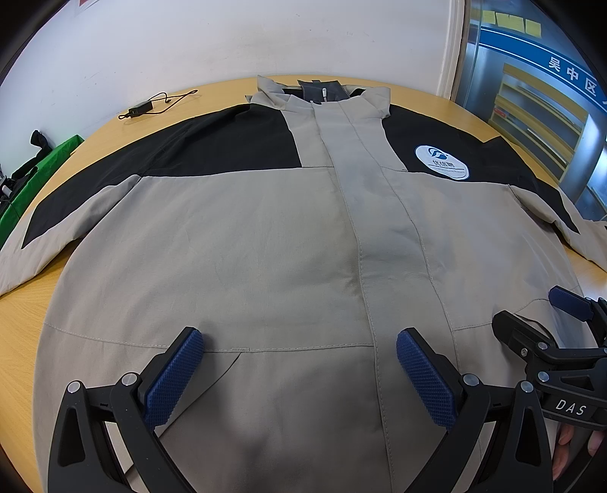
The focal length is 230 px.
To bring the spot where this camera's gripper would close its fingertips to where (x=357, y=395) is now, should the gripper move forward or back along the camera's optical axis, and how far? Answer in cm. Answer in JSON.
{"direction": "back", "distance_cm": 3.4}

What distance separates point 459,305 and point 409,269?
0.138 ft

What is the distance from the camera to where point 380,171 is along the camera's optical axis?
20.3 cm

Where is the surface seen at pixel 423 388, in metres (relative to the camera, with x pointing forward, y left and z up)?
(0.076, -0.050, -0.053)

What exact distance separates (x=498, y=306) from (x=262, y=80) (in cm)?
43.2

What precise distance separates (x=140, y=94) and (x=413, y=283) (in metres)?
1.122

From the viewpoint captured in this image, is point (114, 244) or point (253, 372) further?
point (114, 244)

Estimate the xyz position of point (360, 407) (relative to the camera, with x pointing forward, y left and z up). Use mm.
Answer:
(93, -28, -71)

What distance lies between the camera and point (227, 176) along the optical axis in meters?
0.200

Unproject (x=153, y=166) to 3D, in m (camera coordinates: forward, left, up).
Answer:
(0.205, 0.165, 0.103)

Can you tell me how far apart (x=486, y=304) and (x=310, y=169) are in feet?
0.603

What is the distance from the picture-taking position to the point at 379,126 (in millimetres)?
278

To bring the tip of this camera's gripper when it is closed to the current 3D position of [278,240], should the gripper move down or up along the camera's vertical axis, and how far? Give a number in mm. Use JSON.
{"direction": "up", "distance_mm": 47}

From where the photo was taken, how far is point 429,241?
0.498ft

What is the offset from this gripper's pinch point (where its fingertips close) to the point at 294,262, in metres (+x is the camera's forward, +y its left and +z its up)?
(0.012, 0.004, 0.033)

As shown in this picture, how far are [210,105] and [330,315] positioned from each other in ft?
1.690

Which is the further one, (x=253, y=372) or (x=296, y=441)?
(x=253, y=372)

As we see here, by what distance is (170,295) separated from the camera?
0.420 feet

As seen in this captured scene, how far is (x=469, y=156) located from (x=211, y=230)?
1.163 ft

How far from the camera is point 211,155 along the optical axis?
226 millimetres

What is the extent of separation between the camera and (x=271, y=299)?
12.8 cm

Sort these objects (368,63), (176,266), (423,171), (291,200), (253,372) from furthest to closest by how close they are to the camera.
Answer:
(368,63) > (423,171) > (291,200) > (176,266) > (253,372)

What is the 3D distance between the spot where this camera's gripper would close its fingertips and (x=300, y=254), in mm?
41

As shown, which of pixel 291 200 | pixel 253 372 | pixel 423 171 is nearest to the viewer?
pixel 253 372

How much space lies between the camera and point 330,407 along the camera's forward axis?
9.4cm

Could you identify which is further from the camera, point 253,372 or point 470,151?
point 470,151

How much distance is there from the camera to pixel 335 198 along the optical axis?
175 mm
